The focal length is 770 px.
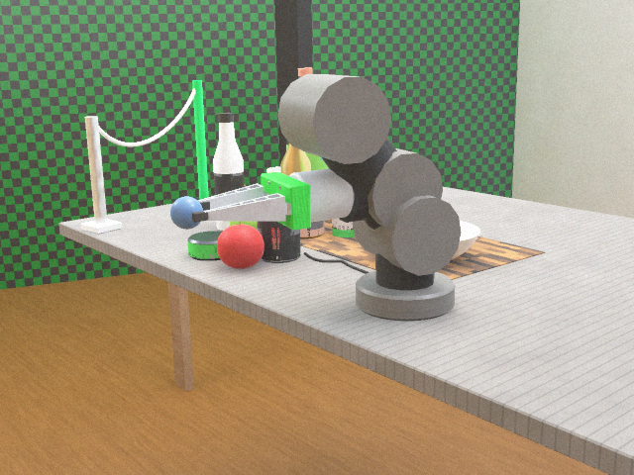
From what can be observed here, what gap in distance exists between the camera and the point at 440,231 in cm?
102.7

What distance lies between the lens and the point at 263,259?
1326mm

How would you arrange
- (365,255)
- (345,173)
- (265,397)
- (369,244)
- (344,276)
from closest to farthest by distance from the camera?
(345,173), (369,244), (344,276), (365,255), (265,397)

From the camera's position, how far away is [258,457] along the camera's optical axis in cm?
244.9

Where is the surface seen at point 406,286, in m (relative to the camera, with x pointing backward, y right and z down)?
(-1.051, 0.122, 0.067)

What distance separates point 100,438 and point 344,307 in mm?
1774

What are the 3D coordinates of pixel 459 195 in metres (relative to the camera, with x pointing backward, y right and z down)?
(-1.851, 0.341, -0.101)

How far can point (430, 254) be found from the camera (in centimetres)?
102.9

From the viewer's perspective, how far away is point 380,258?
41.83 inches

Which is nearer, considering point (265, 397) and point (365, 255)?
point (365, 255)

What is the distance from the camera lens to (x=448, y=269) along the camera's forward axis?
125.5cm

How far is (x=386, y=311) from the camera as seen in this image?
3.398 feet

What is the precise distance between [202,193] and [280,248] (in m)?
0.519

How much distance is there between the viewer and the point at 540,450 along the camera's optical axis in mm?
2453

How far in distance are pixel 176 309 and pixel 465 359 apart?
2069 millimetres

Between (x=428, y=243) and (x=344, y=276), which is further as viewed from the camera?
(x=344, y=276)

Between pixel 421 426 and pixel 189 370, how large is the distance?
0.895 meters
